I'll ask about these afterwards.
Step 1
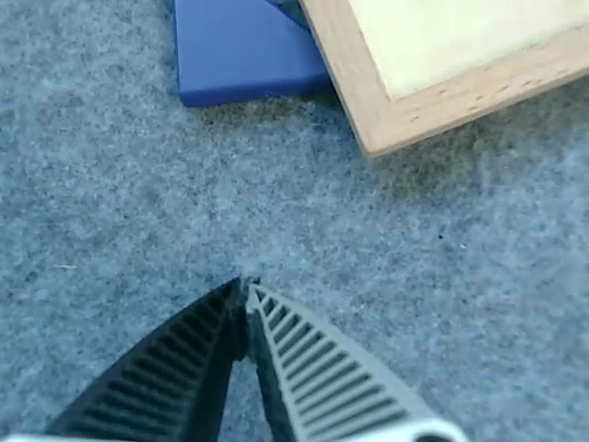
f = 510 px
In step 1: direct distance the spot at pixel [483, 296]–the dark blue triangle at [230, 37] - 89 millimetres
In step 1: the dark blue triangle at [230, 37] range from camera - 128 millimetres
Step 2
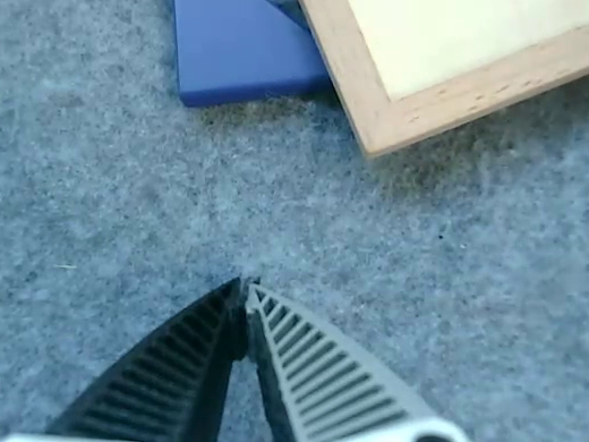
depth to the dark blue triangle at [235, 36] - 128 millimetres
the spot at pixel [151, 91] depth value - 142 millimetres
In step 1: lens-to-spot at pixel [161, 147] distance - 140 millimetres
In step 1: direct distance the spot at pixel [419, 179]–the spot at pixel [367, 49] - 34 millimetres
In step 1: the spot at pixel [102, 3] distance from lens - 145 millimetres
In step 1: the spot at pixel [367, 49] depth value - 123 millimetres
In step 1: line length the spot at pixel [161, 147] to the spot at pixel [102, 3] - 46 millimetres
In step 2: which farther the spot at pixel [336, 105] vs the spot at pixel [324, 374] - The spot at pixel [336, 105]
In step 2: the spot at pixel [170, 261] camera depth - 138 millimetres
